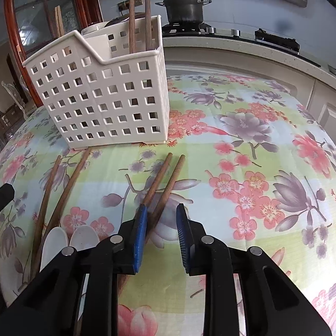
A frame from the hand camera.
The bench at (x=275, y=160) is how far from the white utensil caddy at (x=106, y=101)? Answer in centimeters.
roughly 19.9 cm
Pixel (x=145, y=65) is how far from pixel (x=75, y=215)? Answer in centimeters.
roughly 15.7 cm
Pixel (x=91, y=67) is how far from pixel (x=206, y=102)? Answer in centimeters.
roughly 19.4 cm
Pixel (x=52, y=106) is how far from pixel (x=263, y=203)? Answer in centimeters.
roughly 24.9 cm
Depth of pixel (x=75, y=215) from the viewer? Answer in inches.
roughly 5.4 in
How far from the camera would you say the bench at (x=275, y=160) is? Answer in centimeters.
roughly 15.8 cm
